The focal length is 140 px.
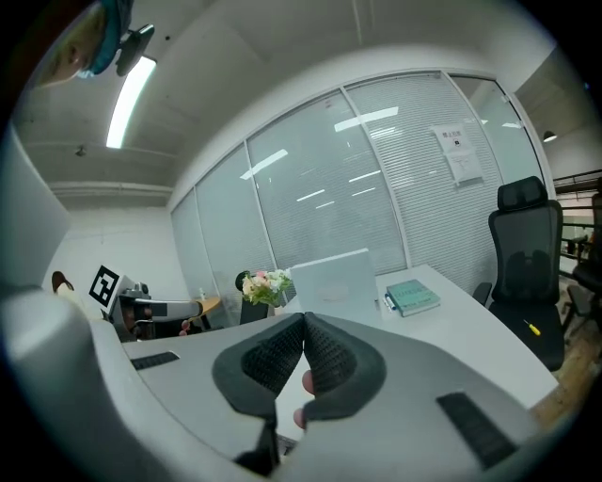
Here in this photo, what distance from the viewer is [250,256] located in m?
1.521

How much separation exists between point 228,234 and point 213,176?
86.0 cm

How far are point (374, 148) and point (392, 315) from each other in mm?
1172

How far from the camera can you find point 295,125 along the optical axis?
118.6 cm

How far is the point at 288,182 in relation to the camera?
4.190 ft

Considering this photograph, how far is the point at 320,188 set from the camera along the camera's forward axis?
117.6 centimetres

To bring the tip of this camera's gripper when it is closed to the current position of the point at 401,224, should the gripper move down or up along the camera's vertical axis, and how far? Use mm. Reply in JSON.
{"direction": "up", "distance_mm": 177}

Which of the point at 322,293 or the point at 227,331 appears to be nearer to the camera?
the point at 227,331

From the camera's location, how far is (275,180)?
1.325 m

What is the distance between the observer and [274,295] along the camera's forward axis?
0.649 m

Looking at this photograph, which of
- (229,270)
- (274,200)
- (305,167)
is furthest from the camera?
(229,270)

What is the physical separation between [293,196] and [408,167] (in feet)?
3.275

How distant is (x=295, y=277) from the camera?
45.9 centimetres

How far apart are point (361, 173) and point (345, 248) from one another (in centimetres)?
62.0

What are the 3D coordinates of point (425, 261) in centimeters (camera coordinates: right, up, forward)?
(96.5, -15.9, 91.0)

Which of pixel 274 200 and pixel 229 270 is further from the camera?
pixel 229 270

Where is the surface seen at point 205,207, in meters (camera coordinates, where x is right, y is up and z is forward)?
(-1.361, 0.470, 1.761)

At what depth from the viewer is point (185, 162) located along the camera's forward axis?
1.918m

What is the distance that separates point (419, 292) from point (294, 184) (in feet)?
3.991

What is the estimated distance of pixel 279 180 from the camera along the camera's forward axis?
4.281 ft

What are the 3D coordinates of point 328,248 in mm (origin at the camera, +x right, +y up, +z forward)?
(225, -61, 1203)

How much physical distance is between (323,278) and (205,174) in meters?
2.199

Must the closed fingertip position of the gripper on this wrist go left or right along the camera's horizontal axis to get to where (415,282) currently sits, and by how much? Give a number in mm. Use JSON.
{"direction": "right", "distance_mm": 618}

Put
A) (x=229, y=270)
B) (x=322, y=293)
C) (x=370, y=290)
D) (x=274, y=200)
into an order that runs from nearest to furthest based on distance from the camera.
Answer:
1. (x=370, y=290)
2. (x=322, y=293)
3. (x=274, y=200)
4. (x=229, y=270)

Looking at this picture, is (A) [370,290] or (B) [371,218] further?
(B) [371,218]

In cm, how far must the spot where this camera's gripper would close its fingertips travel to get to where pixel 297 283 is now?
36.4

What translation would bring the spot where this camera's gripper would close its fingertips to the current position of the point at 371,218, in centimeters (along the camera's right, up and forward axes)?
(54.7, 22.6, 94.5)
